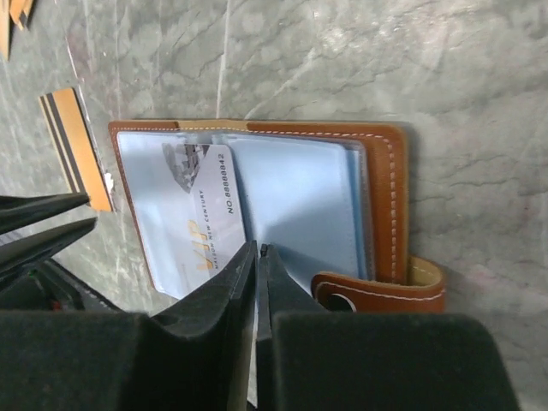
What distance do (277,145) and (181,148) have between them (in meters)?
0.05

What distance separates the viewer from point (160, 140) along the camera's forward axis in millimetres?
168

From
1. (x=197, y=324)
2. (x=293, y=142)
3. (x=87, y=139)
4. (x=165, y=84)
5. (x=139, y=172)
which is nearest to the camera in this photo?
(x=197, y=324)

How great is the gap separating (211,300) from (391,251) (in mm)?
58

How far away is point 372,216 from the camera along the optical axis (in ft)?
0.38

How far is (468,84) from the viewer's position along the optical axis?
8.9 centimetres

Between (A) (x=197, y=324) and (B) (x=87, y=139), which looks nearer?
(A) (x=197, y=324)

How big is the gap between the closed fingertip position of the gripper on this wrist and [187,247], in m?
0.05

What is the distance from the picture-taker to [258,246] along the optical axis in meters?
0.15

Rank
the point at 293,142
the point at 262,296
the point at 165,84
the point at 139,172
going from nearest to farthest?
the point at 262,296, the point at 293,142, the point at 165,84, the point at 139,172

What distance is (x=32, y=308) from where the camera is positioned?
1.417ft

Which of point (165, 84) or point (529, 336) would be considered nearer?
point (529, 336)

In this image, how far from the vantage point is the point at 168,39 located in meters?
0.16

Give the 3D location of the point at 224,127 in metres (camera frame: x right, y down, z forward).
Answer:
(-0.020, -0.031, 0.148)

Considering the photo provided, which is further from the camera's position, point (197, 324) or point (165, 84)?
point (165, 84)

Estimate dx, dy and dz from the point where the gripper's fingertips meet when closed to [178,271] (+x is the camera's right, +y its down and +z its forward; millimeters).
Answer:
(-45, 18, 52)

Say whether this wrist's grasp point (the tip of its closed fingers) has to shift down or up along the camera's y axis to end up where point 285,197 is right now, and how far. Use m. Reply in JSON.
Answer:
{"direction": "up", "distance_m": 0.021}

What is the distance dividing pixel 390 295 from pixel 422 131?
4.8 cm

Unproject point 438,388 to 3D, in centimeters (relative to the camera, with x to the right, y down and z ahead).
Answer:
(1.3, 1.4, 2.9)

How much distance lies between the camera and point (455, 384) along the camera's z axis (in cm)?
2.9

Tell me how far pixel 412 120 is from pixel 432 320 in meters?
0.08

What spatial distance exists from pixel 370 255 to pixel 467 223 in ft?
0.10

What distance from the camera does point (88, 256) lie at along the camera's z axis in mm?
338

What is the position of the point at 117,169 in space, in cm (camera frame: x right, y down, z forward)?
(-9.9, -2.3, 23.3)

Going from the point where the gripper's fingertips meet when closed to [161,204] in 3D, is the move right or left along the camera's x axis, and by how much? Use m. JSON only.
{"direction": "left", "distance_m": 0.051}

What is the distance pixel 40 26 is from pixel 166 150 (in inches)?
5.85

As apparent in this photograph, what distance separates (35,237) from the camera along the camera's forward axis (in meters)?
0.19
